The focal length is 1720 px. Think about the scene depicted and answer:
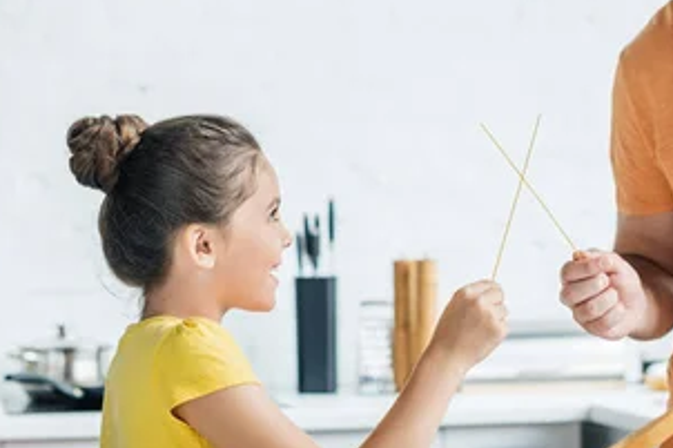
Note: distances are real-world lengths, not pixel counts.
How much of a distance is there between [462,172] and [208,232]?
2.21 metres

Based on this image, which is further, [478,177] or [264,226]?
[478,177]

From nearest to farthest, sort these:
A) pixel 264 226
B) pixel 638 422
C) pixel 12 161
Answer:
1. pixel 264 226
2. pixel 638 422
3. pixel 12 161

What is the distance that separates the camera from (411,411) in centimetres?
189

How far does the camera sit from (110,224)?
7.17 ft

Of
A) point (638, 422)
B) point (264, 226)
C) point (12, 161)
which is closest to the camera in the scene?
point (264, 226)

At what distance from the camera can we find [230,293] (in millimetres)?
2145

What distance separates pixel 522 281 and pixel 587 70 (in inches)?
22.2

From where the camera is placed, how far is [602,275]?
7.09 feet

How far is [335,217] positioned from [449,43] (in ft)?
1.73

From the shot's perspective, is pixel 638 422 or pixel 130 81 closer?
pixel 638 422

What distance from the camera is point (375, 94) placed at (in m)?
4.27

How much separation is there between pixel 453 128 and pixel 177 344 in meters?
2.44

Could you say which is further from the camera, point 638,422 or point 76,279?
point 76,279

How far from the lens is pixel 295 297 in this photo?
162 inches

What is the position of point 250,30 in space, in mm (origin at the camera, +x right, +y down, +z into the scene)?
(-210, -474, 4214)

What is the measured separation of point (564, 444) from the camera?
3724 millimetres

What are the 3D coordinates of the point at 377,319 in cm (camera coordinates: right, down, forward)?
(9, 22, 395)

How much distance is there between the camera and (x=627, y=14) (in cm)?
439

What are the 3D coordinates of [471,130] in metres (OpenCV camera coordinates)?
(0.34, -0.23, 4.31)

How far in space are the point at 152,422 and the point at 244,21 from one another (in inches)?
93.3

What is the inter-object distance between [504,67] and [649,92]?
6.62 ft

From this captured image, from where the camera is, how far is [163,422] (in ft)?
6.38
